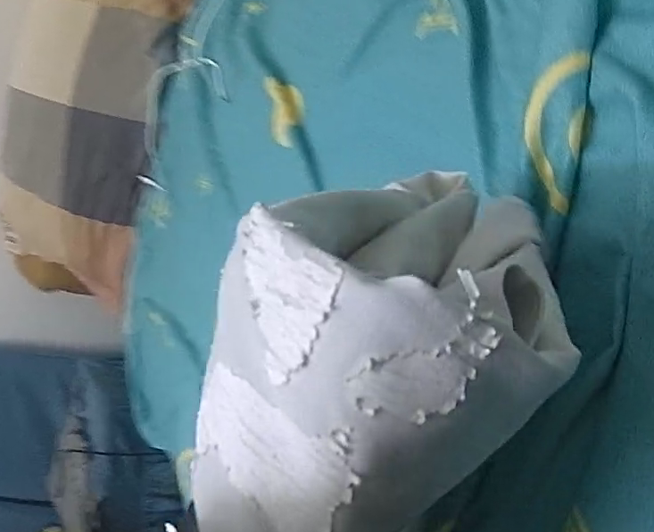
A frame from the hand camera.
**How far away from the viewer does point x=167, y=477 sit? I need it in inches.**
44.5 inches

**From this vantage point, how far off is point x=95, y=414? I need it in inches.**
44.4 inches

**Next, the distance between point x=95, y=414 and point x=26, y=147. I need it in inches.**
19.6 inches

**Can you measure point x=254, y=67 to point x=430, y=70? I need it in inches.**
11.5 inches

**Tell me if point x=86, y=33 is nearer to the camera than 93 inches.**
yep

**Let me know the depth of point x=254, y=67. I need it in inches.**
24.6 inches

